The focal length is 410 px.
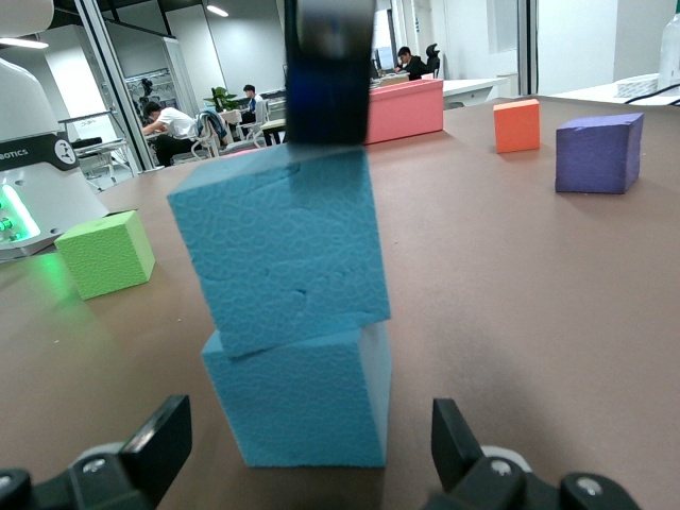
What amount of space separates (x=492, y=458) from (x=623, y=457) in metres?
0.072

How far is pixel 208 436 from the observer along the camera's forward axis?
193mm

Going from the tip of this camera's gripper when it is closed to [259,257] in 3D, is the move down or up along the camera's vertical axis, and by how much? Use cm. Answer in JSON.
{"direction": "up", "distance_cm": 5.9}

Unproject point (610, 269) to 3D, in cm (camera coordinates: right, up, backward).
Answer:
(16.9, -0.8, -25.8)

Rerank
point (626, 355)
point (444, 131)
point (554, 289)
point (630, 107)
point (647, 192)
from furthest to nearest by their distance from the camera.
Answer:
1. point (444, 131)
2. point (630, 107)
3. point (647, 192)
4. point (554, 289)
5. point (626, 355)

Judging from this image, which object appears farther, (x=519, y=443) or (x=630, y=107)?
(x=630, y=107)

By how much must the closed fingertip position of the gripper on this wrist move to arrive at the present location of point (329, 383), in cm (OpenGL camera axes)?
(0.6, 1.5, 1.8)

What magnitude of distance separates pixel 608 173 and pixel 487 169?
177 mm

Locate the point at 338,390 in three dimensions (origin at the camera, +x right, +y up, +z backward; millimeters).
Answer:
(-2, -48, -146)

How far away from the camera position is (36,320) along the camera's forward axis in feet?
1.186

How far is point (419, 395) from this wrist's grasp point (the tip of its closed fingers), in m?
0.054

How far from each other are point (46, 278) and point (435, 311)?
45.1 centimetres

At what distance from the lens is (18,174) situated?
570mm

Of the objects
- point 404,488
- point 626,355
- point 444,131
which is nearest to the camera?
point 404,488

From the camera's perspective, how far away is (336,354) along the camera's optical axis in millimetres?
140

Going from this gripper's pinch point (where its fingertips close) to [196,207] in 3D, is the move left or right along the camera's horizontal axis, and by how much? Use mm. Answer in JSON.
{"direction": "left", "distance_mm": 32}

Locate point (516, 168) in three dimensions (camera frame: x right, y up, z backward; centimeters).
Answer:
(21.7, 11.0, -51.0)

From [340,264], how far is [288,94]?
0.052 metres

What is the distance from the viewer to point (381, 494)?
149mm

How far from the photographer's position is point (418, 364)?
0.694 ft

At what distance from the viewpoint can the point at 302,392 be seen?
149 mm

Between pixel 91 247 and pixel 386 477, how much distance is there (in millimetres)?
340

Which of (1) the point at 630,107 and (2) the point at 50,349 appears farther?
(1) the point at 630,107

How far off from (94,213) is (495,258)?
63.2 cm

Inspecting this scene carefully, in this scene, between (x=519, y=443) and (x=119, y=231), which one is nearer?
(x=519, y=443)

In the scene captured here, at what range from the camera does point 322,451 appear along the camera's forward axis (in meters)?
0.161

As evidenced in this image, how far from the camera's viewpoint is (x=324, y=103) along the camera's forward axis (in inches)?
4.33
